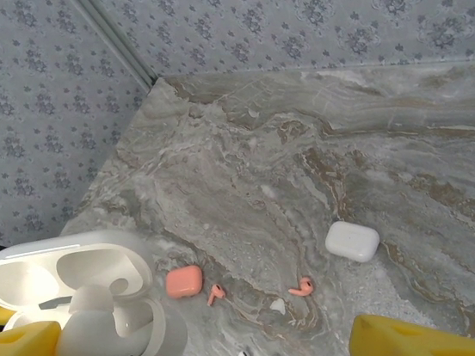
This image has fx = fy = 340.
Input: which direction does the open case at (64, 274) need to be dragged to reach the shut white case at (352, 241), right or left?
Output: Right
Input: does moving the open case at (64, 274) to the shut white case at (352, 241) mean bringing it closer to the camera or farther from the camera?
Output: Farther
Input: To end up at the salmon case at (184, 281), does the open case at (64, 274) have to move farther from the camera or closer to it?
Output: Farther
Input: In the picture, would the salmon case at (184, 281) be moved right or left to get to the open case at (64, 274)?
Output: Left
